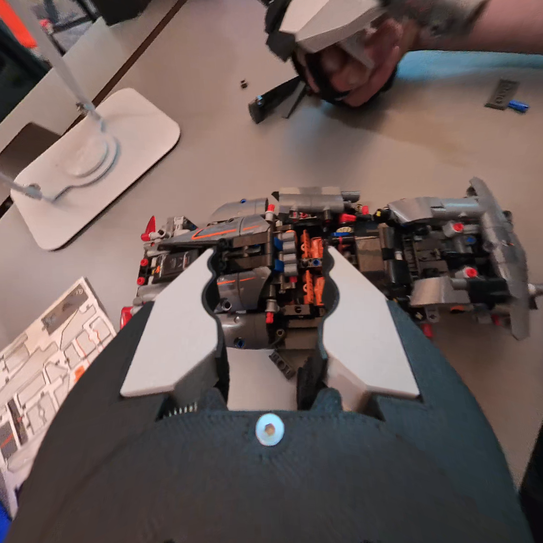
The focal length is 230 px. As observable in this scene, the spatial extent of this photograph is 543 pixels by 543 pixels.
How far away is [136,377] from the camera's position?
6.4cm

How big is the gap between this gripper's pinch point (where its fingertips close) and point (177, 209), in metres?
0.156

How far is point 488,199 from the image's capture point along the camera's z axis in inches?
5.91

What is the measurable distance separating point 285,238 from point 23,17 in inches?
13.19

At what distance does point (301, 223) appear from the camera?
177 millimetres

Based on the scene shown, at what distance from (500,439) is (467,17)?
22.0cm

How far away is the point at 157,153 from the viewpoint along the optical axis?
11.10 inches

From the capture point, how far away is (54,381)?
21.9cm

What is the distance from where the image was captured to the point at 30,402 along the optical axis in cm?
21.8

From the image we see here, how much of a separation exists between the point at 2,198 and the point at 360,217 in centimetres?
47.6

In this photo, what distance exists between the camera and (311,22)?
5.23 inches

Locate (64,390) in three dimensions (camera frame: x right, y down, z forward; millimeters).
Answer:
(-195, 112, 214)

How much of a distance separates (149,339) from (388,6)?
0.171 metres

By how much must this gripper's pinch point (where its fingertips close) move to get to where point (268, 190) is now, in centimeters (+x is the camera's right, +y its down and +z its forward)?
(-0.3, -6.9, 8.5)

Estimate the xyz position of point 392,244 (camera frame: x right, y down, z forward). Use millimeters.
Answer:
(79, -18, 149)

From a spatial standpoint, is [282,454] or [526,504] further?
[526,504]

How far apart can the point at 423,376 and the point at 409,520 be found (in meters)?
0.034

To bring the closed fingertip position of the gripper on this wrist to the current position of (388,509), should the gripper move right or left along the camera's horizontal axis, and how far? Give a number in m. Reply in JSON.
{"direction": "right", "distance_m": 0.020}

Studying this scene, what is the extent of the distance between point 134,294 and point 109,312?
0.031 meters

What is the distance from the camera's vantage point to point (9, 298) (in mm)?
263

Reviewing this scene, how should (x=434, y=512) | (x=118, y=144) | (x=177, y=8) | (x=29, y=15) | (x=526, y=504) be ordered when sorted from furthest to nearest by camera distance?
1. (x=177, y=8)
2. (x=118, y=144)
3. (x=29, y=15)
4. (x=526, y=504)
5. (x=434, y=512)

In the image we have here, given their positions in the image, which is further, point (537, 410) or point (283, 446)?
point (537, 410)

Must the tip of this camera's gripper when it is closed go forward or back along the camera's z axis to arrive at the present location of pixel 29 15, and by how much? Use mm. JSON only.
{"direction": "forward", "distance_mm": 64}

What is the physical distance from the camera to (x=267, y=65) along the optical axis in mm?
293

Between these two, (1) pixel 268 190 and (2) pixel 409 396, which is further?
(1) pixel 268 190

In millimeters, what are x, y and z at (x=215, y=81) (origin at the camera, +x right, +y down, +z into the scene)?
(-75, -253, 304)

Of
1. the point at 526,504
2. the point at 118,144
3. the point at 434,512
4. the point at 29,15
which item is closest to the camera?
the point at 434,512
